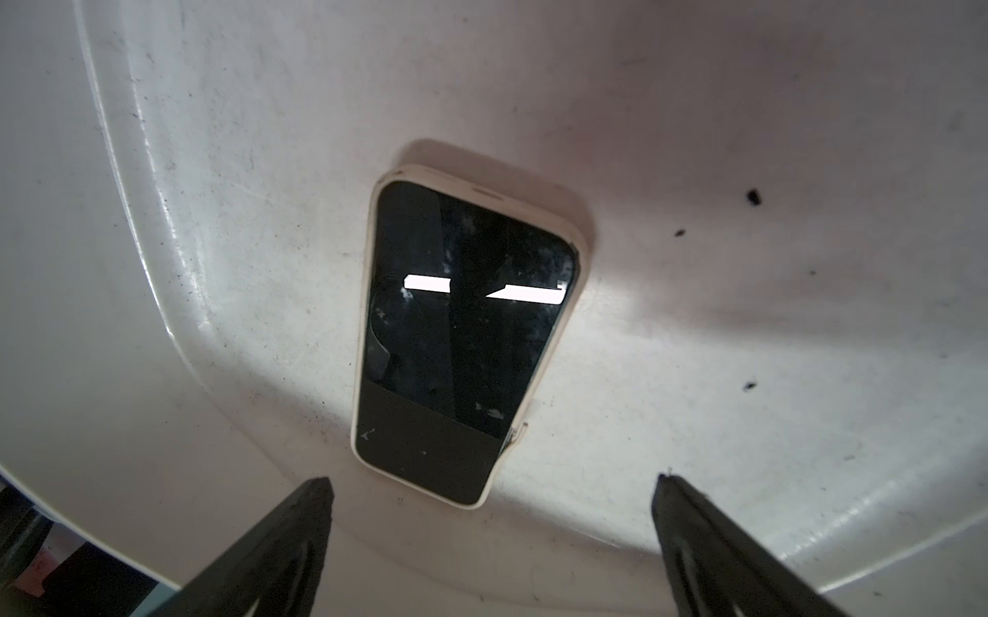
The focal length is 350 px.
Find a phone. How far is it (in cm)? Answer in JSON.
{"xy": [471, 260], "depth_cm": 12.0}
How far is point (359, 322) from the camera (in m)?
0.15
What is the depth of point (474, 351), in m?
0.14
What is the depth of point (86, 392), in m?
0.17
